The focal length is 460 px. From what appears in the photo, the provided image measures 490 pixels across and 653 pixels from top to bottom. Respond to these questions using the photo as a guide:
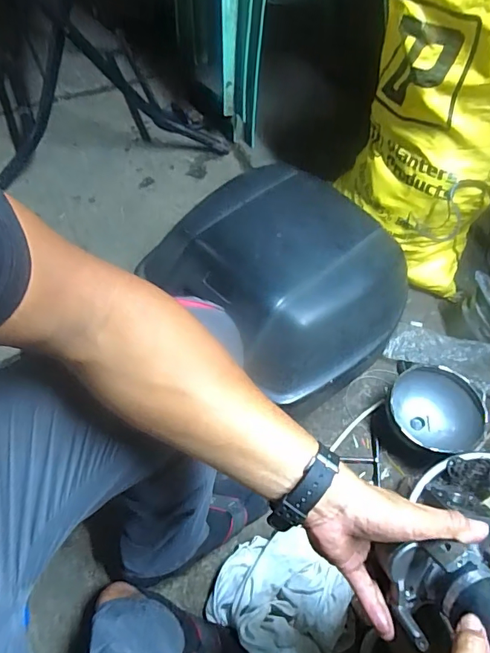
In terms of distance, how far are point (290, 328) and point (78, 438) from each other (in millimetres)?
318

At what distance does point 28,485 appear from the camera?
43.8cm

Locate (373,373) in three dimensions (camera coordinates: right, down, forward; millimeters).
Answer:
(266, 101, 927)

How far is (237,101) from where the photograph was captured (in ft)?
3.975

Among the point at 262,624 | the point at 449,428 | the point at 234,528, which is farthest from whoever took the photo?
the point at 449,428

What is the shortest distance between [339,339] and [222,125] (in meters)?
0.838

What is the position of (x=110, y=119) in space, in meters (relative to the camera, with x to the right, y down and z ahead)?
(-0.354, -0.542, 1.350)

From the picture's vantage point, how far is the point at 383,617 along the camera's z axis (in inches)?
14.62

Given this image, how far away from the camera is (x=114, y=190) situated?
1.223 m

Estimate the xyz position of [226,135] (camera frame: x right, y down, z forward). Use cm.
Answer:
(-4.2, -48.6, 128.8)

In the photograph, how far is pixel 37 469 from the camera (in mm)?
439

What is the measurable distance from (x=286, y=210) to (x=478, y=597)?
1.841ft

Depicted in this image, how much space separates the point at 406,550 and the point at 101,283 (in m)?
0.326

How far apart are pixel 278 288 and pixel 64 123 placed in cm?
101.4

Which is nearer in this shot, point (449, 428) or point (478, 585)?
point (478, 585)

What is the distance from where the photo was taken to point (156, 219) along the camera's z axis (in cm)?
115.3

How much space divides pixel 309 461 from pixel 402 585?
0.483ft

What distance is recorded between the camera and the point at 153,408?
35.4 cm

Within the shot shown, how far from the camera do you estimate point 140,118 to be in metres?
1.328

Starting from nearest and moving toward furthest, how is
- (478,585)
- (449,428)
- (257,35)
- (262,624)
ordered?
(478,585) < (262,624) < (449,428) < (257,35)

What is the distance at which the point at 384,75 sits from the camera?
2.812 ft

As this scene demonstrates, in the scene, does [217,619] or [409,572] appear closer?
[409,572]
